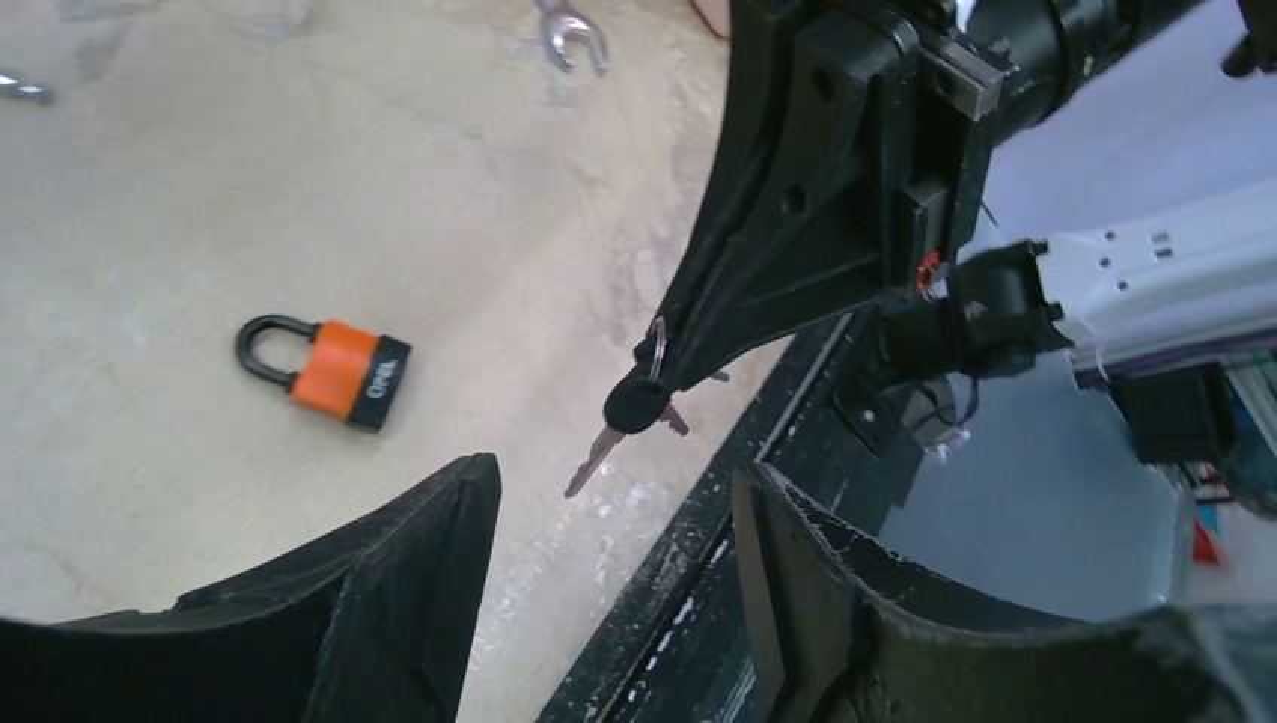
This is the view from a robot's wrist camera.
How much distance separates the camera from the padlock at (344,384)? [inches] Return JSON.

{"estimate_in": 11.8}

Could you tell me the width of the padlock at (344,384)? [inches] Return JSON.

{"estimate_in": 1.6}

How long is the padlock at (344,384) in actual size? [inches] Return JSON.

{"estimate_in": 2.9}

